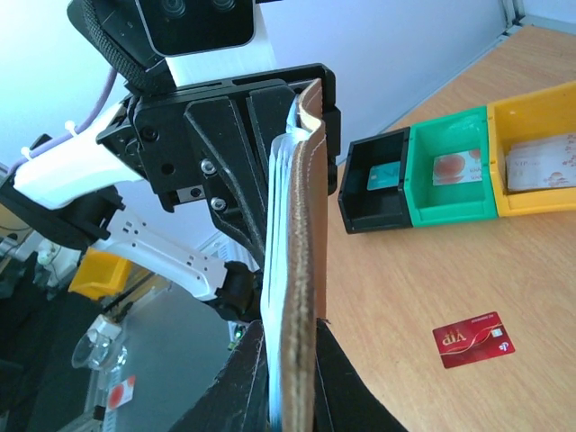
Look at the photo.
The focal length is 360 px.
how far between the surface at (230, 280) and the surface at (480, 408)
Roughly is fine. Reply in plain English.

The real-world distance between the surface at (230, 280) and the surface at (480, 408) is approximately 38 centimeters.

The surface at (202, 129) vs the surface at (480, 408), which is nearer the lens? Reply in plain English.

When the surface at (202, 129) and the surface at (480, 408) are compared by distance to the camera, the closer is the surface at (202, 129).

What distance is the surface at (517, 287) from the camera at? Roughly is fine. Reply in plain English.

In camera coordinates, the surface at (517, 287) has a depth of 45 centimeters.

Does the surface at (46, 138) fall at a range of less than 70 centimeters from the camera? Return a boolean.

true

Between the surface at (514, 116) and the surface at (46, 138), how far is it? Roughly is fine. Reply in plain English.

The segment joining the surface at (46, 138) and the surface at (514, 116) has a length of 65 centimeters.

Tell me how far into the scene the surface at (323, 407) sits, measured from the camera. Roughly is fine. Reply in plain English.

The camera is separated from the surface at (323, 407) by 6 centimeters.

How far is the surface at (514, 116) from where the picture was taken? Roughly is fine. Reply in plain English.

The estimated depth of the surface at (514, 116) from the camera is 54 centimeters.

